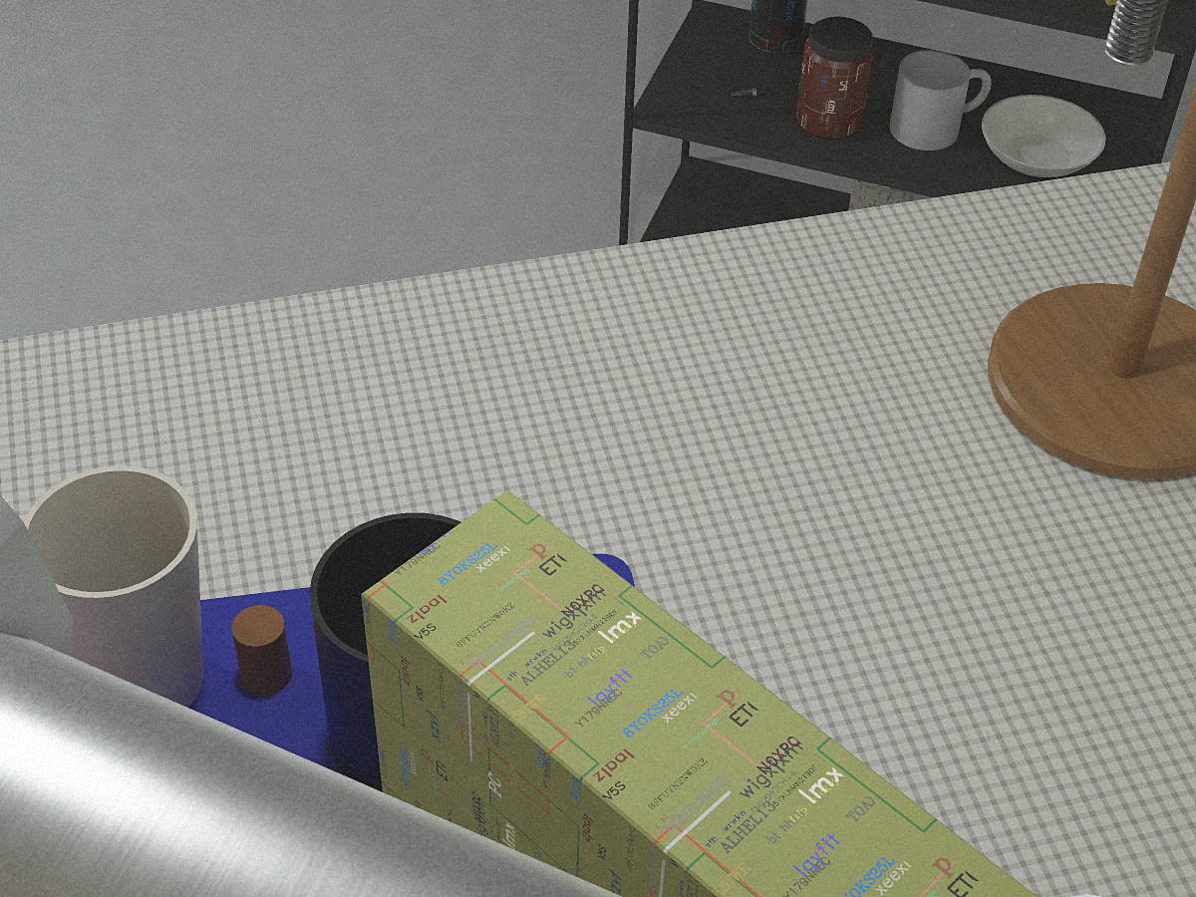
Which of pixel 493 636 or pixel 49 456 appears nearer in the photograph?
pixel 493 636

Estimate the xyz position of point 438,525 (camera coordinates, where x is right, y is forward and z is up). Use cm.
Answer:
(-7.0, 81.4, -3.4)

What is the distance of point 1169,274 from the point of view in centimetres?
96.4

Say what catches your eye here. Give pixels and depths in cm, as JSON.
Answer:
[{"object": "cup", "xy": [122, 550], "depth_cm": 85.3}]

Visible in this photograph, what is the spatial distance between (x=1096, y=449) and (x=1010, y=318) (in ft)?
0.347

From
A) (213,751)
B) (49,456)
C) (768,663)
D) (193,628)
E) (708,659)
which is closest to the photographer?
(213,751)

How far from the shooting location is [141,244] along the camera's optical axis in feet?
7.772

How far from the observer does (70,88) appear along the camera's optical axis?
8.509 ft

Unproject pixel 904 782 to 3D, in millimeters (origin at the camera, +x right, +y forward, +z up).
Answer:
(140, 850, -153)

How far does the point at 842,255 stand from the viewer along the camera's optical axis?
1103 millimetres

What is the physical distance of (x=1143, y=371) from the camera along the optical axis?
1.021 metres

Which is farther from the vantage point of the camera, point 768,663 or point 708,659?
point 768,663

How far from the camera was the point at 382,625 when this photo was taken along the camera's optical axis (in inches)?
21.15

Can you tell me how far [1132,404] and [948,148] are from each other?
1174mm

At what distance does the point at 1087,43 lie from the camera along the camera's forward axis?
272.9 cm

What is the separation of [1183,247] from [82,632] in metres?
0.684

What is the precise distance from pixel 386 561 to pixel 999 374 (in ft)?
1.236

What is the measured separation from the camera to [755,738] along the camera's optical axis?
1.655 ft
